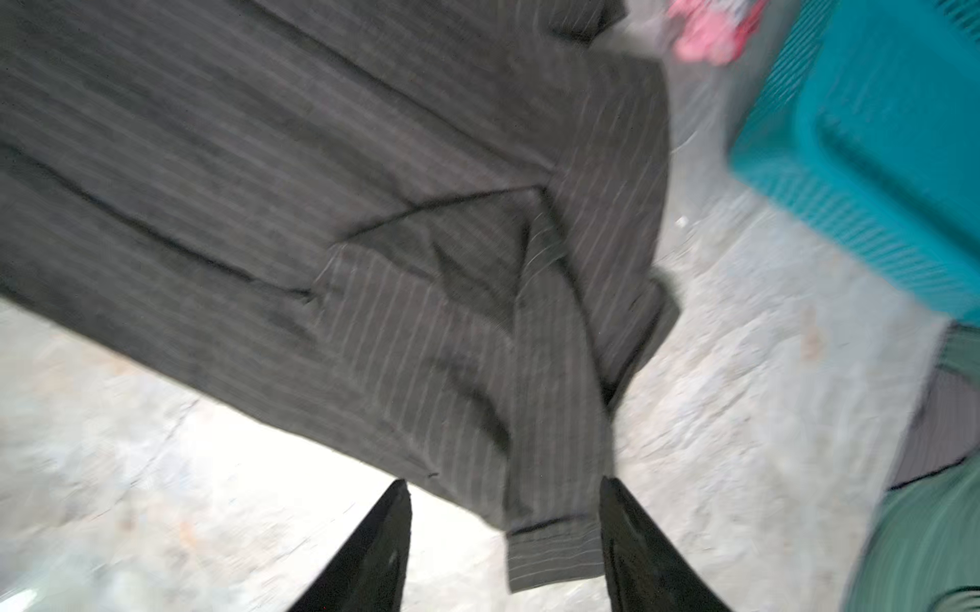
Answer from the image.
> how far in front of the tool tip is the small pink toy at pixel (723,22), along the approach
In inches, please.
9.7 inches
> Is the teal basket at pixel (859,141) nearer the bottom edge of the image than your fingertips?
nope
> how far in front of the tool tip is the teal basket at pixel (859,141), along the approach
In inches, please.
10.8 inches
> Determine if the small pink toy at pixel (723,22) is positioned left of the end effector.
nope
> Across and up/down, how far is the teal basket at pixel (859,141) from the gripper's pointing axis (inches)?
12.9 inches to the right, 2.7 inches up
